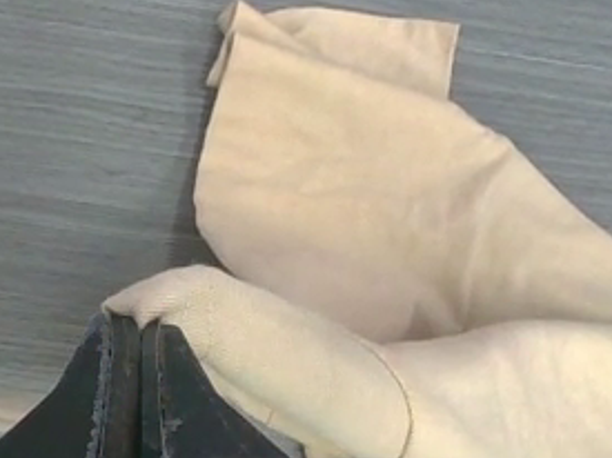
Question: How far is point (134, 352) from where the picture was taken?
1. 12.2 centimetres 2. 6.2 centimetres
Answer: 1. 12.2 centimetres

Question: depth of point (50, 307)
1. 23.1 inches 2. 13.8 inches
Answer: 2. 13.8 inches

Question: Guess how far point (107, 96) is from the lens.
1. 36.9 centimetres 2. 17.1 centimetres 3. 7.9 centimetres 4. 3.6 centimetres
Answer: 1. 36.9 centimetres

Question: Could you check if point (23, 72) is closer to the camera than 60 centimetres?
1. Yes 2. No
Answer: 1. Yes

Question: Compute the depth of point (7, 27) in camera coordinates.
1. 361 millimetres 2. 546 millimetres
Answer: 1. 361 millimetres

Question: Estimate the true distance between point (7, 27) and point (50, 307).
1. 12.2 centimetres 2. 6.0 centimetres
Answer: 1. 12.2 centimetres

